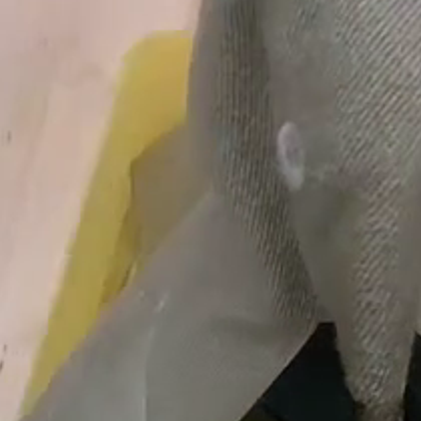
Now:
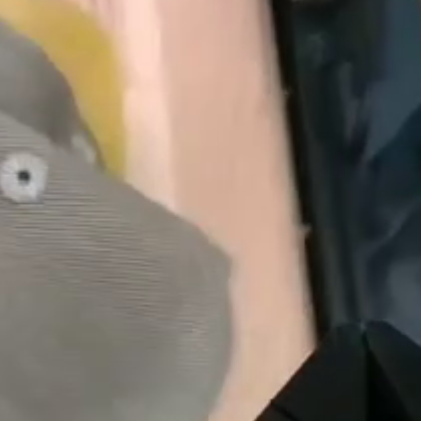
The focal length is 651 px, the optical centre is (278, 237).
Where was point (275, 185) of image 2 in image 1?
out of view
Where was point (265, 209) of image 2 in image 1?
out of view
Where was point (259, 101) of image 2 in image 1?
out of view
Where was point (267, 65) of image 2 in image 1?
out of view
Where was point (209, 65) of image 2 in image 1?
out of view
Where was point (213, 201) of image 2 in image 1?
out of view
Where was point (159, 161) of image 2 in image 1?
out of view
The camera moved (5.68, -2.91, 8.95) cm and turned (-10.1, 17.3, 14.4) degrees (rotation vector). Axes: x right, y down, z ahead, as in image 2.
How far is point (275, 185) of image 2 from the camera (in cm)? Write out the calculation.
Match in image 1: out of view, so can't triangulate
Depth by eye ≈ 26.9 cm
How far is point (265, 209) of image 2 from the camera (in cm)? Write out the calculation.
Match in image 1: out of view, so can't triangulate
Depth by eye ≈ 26.5 cm
